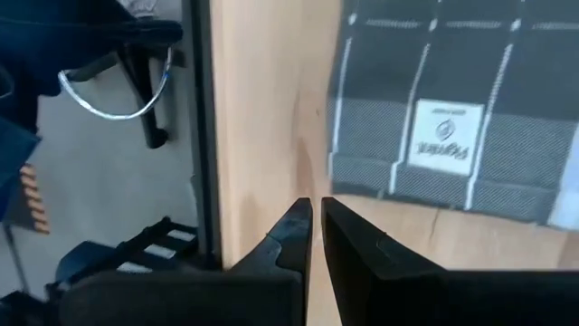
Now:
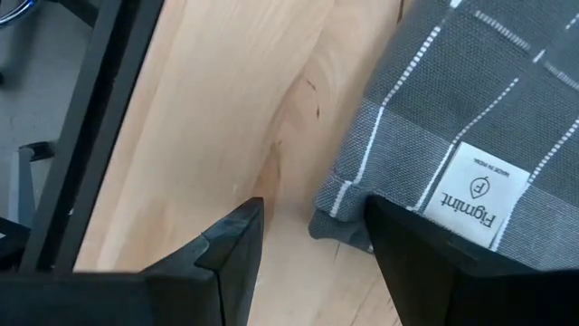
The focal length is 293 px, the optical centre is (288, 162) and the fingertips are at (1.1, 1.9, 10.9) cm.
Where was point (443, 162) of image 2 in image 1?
[407, 121]
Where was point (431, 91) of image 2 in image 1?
[370, 75]
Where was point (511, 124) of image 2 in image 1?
[447, 73]
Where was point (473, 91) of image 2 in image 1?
[400, 64]
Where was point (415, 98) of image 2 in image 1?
[361, 83]
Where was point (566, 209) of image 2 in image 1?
[532, 123]
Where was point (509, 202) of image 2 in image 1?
[473, 134]
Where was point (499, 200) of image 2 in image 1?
[465, 135]
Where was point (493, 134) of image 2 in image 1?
[438, 85]
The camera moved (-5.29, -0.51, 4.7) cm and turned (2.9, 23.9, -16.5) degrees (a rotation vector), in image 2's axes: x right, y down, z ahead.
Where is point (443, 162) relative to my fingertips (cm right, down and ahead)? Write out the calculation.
In image 1: (407, 121)
Lens distortion: small
Corrected for the turn = (407, 121) rotated by (-2.9, -23.9, 16.5) degrees = (284, 154)
Disparity in x = 284 − 443 = -159 px
Pixels from centre = 284 − 288 = -4 px
Depth = (focal length × move right − pixels from centre × move ahead) ÷ disparity = (293 × (-5.29) − (-4) × 4.7) ÷ (-159) = (-1549.97 − (-18.8)) ÷ (-159) = -1531.17 ÷ (-159) = 9.6 cm
Right of the camera = (x − centre x) × depth ÷ focal length = (443 − 288) × 9.6 ÷ 293 = 5.1 cm
Down from the camera = (y − centre y) × depth ÷ focal length = (162 − 162) × 9.6 ÷ 293 = 0.0 cm
Offset = (right, down, depth) − fingertips = (5.1, 0.0, 9.6) − (1.1, 1.9, 10.9) = (4.0, -1.9, -1.3) cm
Between the fingers? no
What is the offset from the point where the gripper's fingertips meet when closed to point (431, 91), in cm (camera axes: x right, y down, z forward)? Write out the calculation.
In image 1: (370, 75)
Lens distortion: small
Corrected for the turn = (370, 75) rotated by (-2.9, -23.9, 16.5) degrees = (265, 102)
Disparity in x = 265 − 431 = -166 px
Pixels from centre = 265 − 288 = -23 px
Depth = (focal length × move right − pixels from centre × move ahead) ÷ disparity = (293 × (-5.29) − (-23) × 4.7) ÷ (-166) = (-1549.97 − (-108.1)) ÷ (-166) = -1441.87 ÷ (-166) = 8.7 cm
Right of the camera = (x − centre x) × depth ÷ focal length = (431 − 288) × 8.7 ÷ 293 = 4.2 cm
Down from the camera = (y − centre y) × depth ÷ focal length = (91 − 162) × 8.7 ÷ 293 = -2.1 cm
Offset = (right, down, depth) − fingertips = (4.2, -2.1, 8.7) − (1.1, 1.9, 10.9) = (3.1, -4.0, -2.2) cm
Between the fingers? no
